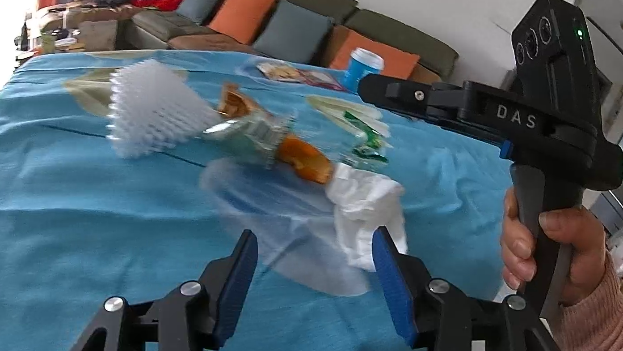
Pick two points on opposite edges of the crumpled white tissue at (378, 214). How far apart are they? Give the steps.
True span ≈ 4.4 cm
Edges: (334, 218), (402, 213)
Span in the image = sqrt((402 - 334)^2 + (218 - 213)^2) = 68 px
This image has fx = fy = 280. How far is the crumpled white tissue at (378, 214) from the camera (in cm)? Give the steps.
Depth = focal length * true span / span in the image = 280 * 4.4 / 68 = 18.1 cm
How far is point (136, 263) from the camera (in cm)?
10.6
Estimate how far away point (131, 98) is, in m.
0.174
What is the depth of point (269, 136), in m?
0.181
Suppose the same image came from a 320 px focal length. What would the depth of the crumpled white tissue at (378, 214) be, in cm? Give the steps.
Depth = focal length * true span / span in the image = 320 * 4.4 / 68 = 20.7 cm
